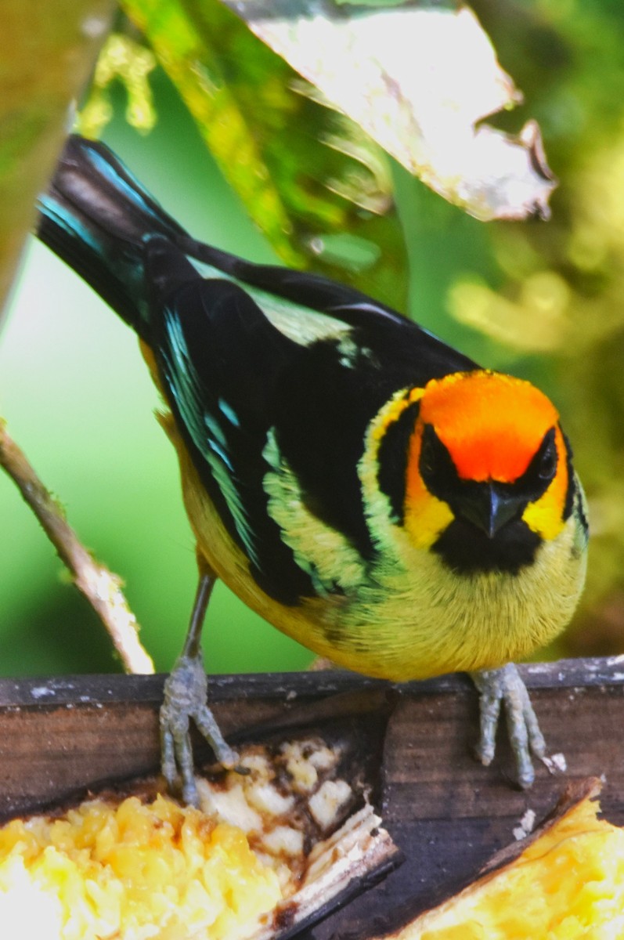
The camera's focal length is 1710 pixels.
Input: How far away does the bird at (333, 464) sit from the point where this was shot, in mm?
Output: The distance between the lens and the bird at (333, 464) is 255 mm.
